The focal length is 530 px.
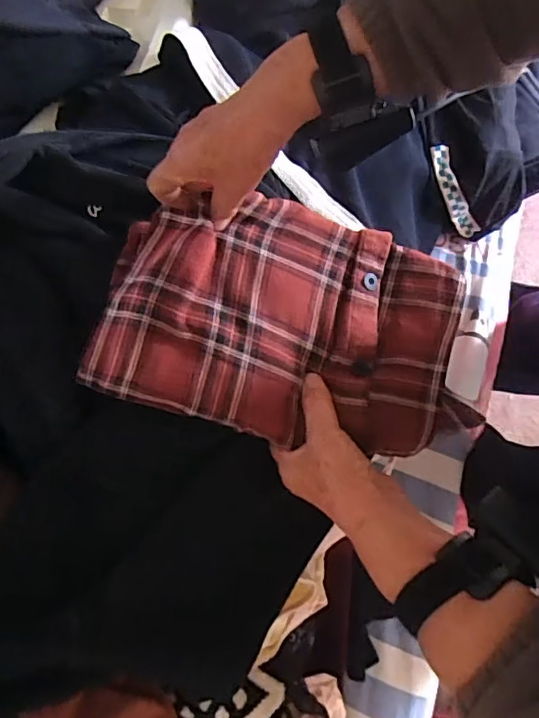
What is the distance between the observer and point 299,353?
1.481 feet

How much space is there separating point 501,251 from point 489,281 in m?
0.053

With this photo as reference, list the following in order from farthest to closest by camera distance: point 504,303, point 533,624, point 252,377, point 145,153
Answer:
point 504,303 → point 145,153 → point 252,377 → point 533,624

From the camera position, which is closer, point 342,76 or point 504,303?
point 342,76

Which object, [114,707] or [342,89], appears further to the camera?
[114,707]

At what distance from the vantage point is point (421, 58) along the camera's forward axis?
287 mm

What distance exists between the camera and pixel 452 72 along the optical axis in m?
0.299

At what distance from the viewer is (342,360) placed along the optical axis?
0.450 metres

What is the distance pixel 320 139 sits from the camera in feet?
1.162

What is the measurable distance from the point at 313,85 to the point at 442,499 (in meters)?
0.555

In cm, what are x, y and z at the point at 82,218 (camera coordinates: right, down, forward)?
(-17.5, -13.4, 47.7)

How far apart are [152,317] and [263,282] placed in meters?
0.095

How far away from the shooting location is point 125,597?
431 millimetres

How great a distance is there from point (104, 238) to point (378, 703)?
598 mm

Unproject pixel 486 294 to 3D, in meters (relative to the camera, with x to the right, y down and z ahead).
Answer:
(0.298, -0.094, 0.734)

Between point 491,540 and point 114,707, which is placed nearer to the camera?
point 491,540

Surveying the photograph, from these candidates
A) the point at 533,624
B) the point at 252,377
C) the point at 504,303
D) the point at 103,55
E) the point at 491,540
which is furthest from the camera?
the point at 504,303

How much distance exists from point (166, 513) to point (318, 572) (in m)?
0.182

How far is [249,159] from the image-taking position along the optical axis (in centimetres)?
35.1

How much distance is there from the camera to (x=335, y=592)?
27.30 inches

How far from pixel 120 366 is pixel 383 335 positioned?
0.216 m

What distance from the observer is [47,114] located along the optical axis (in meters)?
0.580

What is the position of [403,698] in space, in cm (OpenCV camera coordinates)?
(15.0, 37.6, 68.2)
